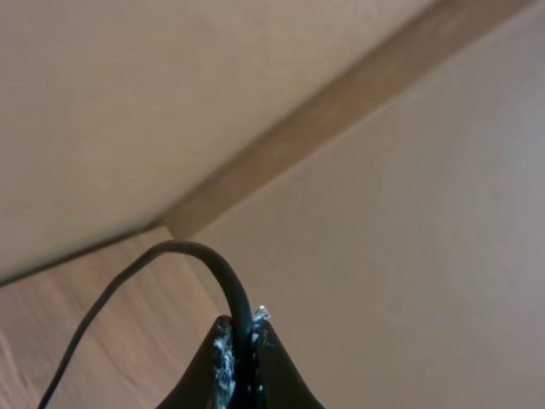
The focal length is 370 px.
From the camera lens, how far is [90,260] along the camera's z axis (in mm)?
584

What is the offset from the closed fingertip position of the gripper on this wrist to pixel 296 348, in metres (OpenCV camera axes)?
(0.053, 0.243, 0.620)

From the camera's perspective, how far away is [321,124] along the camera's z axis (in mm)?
636

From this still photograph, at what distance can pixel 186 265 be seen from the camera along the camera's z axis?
76.2cm

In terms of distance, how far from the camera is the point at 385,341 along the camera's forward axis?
0.651m

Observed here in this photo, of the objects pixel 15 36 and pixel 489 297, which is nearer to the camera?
pixel 15 36

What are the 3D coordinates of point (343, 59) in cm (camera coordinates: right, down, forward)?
(10.1, -20.8, 53.7)

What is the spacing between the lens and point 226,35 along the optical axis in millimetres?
290

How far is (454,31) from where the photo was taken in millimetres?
552

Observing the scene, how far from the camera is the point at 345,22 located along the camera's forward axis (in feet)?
1.333

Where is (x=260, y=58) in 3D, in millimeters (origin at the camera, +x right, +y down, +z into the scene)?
(-12, -144, 363)

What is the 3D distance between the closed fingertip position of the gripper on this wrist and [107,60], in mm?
210

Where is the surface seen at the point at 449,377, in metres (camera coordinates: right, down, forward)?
(0.290, 0.285, 0.622)

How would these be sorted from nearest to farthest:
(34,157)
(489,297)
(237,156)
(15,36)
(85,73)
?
(15,36) → (85,73) → (34,157) → (489,297) → (237,156)

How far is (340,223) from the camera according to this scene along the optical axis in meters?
0.648

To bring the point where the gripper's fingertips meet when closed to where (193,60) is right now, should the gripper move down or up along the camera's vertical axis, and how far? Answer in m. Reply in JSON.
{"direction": "up", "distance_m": 0.150}

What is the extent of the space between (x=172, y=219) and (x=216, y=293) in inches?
7.15

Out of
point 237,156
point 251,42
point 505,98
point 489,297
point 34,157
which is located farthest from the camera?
point 237,156

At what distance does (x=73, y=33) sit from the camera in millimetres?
194

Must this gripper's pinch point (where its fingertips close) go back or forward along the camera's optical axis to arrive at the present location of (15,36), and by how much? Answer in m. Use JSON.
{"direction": "forward", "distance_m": 0.077}

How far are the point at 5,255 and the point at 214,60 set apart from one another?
34.1 centimetres

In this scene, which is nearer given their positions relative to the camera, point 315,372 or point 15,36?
point 15,36

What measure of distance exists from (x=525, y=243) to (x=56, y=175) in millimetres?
615

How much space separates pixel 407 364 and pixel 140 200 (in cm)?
52.3

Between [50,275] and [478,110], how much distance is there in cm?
66.9

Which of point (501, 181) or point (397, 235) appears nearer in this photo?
point (501, 181)

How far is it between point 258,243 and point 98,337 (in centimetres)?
31.8
